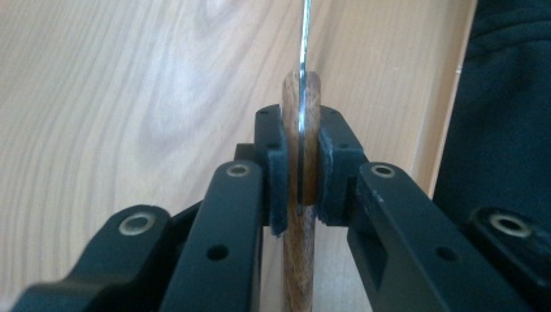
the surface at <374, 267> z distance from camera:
7.3 cm.
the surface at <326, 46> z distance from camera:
16.0 cm.
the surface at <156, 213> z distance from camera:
6.5 cm.
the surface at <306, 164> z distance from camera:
9.2 cm.
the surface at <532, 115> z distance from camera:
16.5 cm.
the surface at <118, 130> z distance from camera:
14.1 cm.
